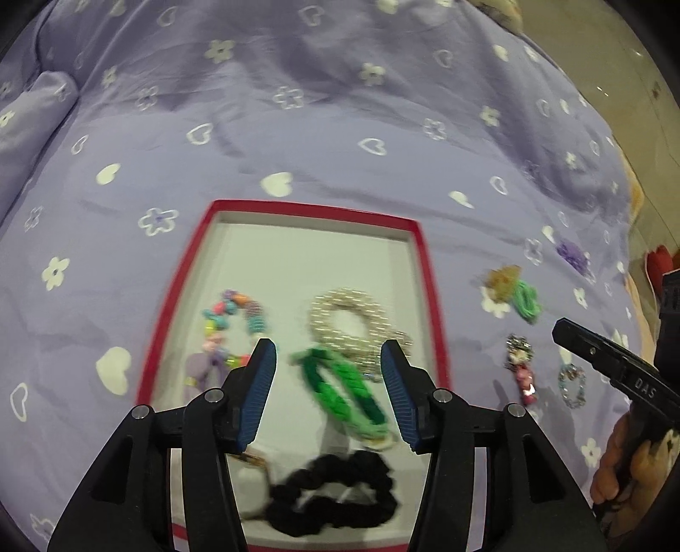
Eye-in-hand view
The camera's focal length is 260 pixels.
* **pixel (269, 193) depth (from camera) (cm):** 28.7
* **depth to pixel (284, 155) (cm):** 30.5
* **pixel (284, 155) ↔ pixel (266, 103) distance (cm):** 10.0
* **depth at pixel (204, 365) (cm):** 16.4
